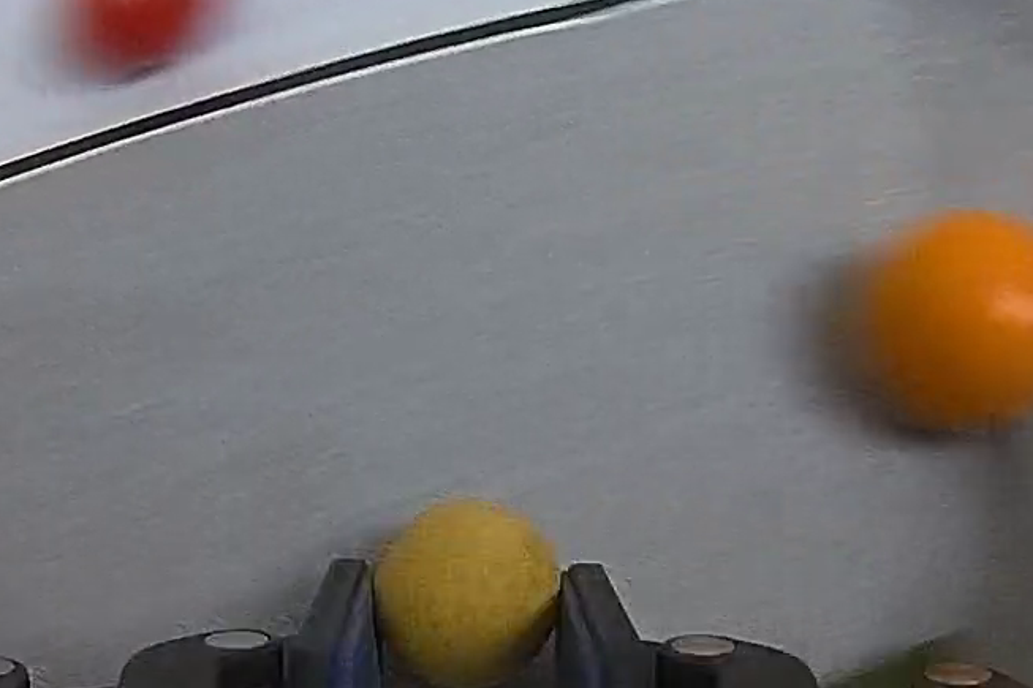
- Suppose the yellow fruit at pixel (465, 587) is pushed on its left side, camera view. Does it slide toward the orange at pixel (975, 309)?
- yes
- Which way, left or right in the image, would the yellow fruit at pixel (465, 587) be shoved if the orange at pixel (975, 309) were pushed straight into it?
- left
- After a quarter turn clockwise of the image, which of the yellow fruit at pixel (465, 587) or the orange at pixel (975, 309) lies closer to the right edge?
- the orange
